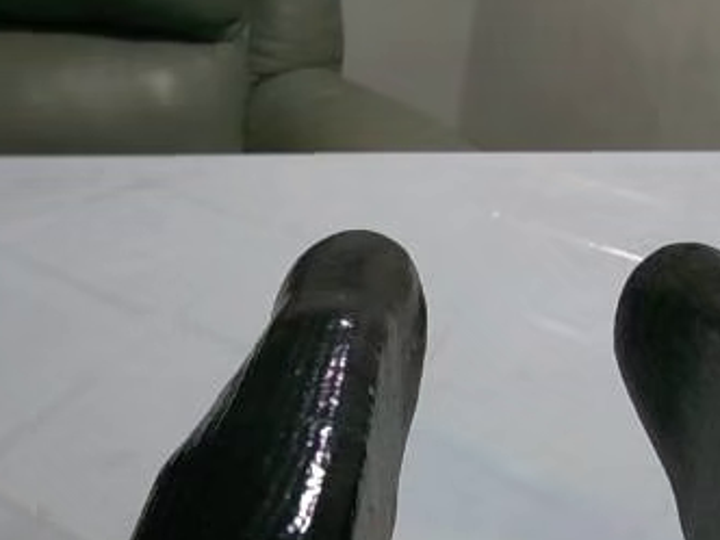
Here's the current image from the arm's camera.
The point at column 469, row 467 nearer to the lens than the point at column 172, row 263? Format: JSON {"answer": true}
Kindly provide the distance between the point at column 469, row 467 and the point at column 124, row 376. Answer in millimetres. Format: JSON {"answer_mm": 133}
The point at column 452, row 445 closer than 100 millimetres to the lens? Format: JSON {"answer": false}
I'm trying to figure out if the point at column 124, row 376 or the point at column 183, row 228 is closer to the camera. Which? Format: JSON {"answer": "point at column 124, row 376"}
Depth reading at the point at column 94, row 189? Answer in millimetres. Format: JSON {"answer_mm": 505}
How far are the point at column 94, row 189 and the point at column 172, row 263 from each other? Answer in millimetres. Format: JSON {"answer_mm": 101}
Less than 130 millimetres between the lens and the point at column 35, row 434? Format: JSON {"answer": false}
